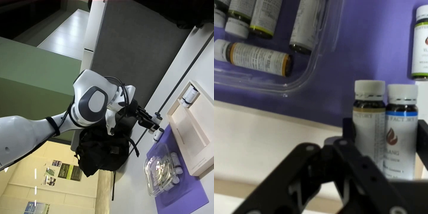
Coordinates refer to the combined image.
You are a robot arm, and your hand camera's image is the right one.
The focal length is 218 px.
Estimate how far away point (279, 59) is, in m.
0.222
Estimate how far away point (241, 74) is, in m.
0.241
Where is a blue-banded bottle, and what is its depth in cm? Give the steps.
Location: (401, 136)
Opposite edges: (385, 130), (416, 132)
Size in the image = √((416 - 385)² + (132 - 130)²) = 31 px
Physical size ≈ 2.2 cm
Depth = focal length · physical size / size in the image = 218 · 2.2 / 31 = 15.5 cm
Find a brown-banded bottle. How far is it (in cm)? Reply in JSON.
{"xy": [369, 124], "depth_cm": 15.3}
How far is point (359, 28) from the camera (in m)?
0.248
